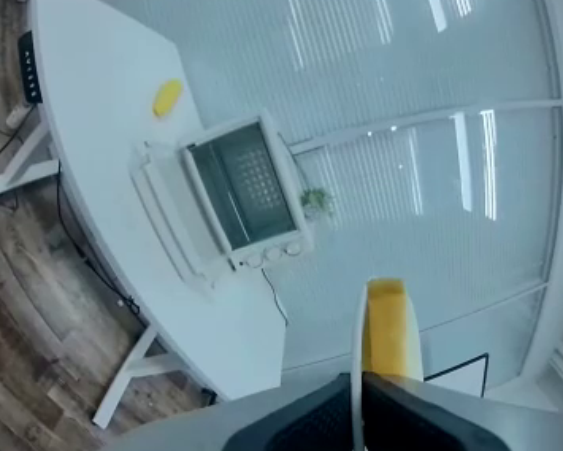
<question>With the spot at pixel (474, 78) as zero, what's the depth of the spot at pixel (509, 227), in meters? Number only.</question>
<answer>0.16</answer>
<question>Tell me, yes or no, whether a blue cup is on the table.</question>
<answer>No, there is no blue cup.</answer>
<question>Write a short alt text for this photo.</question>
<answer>Tilted wrist-camera view of a white countertop oven on a white table.</answer>
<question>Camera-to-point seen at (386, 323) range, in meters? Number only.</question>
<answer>0.10</answer>
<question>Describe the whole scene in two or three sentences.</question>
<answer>A white countertop oven with a row of knobs sits on a white table, with a yellow object lying nearby and a small green plant behind it. The view is tilted, showing a wood-look floor on one side and pale, finely lined panels with bright reflections on the other. Part of a dark gripper, along with something yellow and white, appears at the bottom edge.</answer>
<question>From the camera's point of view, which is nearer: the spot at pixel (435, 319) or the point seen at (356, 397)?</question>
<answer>point seen at (356, 397)</answer>
